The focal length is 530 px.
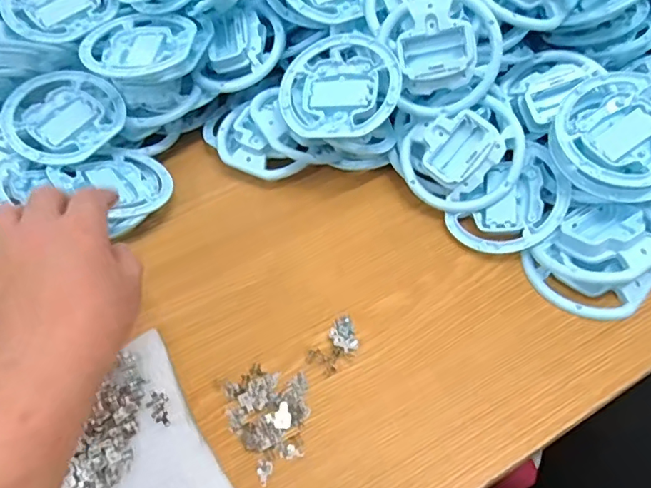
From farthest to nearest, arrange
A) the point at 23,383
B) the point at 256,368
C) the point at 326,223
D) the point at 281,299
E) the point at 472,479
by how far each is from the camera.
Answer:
the point at 326,223
the point at 281,299
the point at 256,368
the point at 472,479
the point at 23,383

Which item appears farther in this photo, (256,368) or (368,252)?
(368,252)

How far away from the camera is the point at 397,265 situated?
1.480ft

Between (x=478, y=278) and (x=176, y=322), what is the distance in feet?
0.828

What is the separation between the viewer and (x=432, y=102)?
0.482 m

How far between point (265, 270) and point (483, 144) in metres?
0.217

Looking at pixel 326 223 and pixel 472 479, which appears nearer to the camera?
pixel 472 479

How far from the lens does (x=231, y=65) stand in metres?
0.519

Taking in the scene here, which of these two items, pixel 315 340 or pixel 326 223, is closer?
pixel 315 340

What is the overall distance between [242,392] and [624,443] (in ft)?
1.201

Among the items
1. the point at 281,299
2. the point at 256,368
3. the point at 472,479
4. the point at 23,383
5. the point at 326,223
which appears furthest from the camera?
the point at 326,223

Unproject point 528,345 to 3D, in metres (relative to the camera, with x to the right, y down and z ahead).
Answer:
(0.155, 0.078, 0.403)

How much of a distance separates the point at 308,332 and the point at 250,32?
11.91 inches

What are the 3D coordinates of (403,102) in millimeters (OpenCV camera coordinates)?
(70, -126, 470)

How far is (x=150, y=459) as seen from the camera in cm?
35.6

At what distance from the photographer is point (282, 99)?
46.7 centimetres

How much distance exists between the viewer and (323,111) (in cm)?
45.9

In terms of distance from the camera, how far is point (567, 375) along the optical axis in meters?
0.385

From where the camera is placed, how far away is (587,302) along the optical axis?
16.33 inches

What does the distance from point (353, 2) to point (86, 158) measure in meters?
0.290

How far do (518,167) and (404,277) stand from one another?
0.142 metres

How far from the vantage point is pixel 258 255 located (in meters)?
0.475

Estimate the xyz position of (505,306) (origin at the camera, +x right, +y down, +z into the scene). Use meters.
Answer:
(0.145, 0.050, 0.425)
